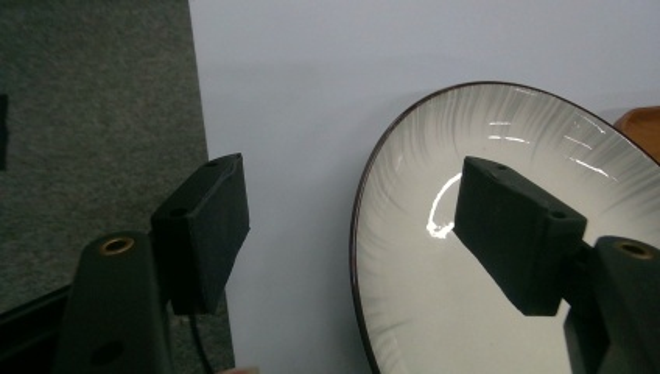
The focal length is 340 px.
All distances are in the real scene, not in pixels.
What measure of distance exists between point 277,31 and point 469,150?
0.397 feet

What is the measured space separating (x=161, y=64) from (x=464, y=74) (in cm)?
95.5

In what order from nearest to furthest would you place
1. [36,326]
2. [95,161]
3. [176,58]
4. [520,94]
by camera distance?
1. [36,326]
2. [520,94]
3. [95,161]
4. [176,58]

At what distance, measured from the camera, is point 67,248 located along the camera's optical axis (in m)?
0.707

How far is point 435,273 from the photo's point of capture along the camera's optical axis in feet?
0.472

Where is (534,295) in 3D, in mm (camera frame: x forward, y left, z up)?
(80, -49, -26)

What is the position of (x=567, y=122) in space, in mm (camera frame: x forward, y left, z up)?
(174, -123, 34)

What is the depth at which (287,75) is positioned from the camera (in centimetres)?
17.6

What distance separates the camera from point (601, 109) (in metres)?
0.225

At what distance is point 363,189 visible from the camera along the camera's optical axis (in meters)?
0.120

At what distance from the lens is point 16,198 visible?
2.370ft

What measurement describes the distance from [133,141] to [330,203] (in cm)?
84.0

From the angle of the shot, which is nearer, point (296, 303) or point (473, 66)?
point (296, 303)

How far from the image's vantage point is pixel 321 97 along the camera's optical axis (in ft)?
0.575

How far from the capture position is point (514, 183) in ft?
0.292

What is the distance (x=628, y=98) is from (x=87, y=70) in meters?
1.082

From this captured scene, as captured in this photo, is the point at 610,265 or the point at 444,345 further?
the point at 444,345
